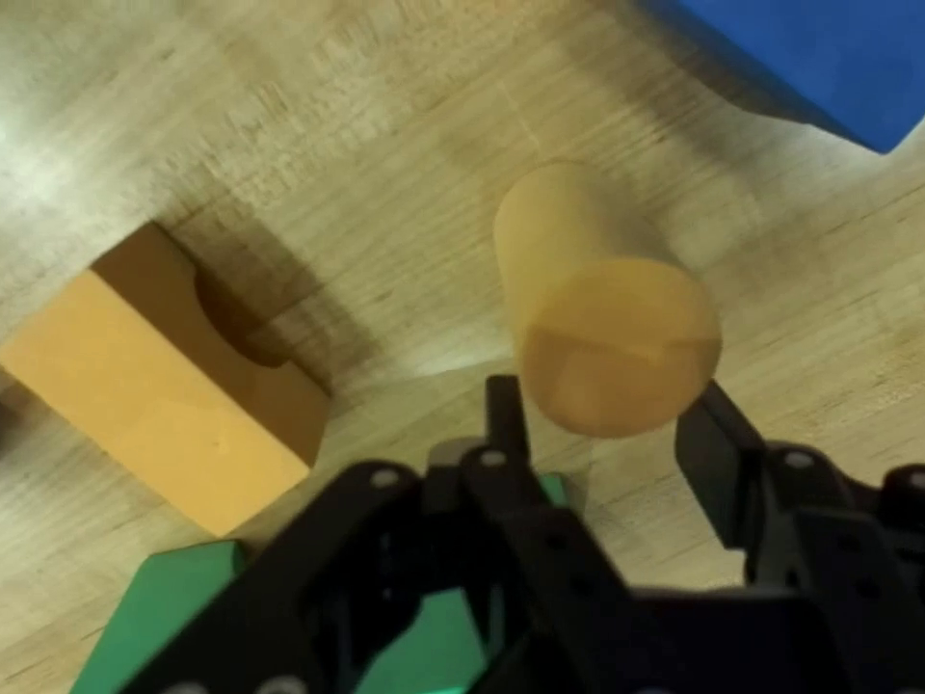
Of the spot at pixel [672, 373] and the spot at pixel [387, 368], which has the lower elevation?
the spot at pixel [387, 368]
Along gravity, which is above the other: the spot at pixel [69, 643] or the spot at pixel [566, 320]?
the spot at pixel [566, 320]
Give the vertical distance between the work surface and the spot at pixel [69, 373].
about 1.6 inches
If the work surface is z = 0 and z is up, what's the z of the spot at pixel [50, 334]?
about 1.6 inches
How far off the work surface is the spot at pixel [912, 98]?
about 1.5 inches
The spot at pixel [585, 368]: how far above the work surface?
about 3.0 inches
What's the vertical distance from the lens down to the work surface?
about 7.6 inches
